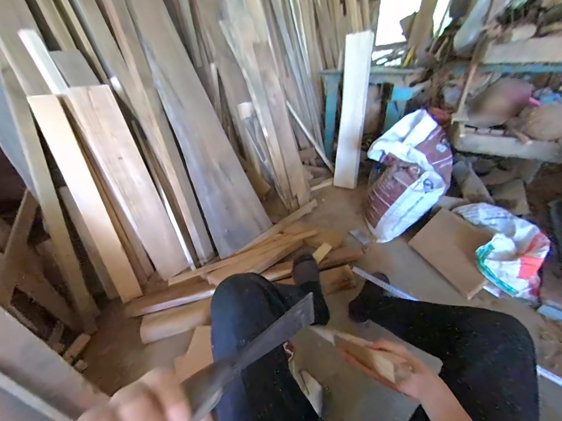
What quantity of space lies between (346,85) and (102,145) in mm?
1400

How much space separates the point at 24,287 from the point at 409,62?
2.224m

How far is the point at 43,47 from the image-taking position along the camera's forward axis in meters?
0.796

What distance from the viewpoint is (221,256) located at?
1118 mm

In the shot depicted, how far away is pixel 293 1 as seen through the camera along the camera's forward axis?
2011mm

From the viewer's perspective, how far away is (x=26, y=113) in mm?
804

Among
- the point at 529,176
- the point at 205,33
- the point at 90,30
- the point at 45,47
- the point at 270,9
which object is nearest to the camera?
the point at 45,47

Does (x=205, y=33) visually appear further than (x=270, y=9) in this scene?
No

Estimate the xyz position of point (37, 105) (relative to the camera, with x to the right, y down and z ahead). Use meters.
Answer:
(-0.807, -0.350, 0.804)

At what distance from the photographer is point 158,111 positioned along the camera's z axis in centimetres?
103.2

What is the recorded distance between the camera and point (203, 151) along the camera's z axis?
44.19 inches

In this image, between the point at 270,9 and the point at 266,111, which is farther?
the point at 270,9

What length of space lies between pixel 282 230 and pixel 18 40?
1.202 m

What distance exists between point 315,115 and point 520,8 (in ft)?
4.338

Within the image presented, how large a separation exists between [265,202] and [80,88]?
1132 millimetres

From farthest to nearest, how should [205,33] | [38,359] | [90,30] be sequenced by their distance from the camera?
[205,33]
[90,30]
[38,359]

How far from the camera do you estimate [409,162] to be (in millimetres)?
1226

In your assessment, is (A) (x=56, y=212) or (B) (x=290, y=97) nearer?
(A) (x=56, y=212)

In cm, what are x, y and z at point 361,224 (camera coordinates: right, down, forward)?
(51.9, 8.9, 156.3)

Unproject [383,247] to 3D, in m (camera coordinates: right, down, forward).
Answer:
(0.529, 0.191, 1.253)

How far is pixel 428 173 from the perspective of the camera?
1.165 meters

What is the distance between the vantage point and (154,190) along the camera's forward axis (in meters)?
1.047

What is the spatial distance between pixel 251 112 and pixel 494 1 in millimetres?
1216
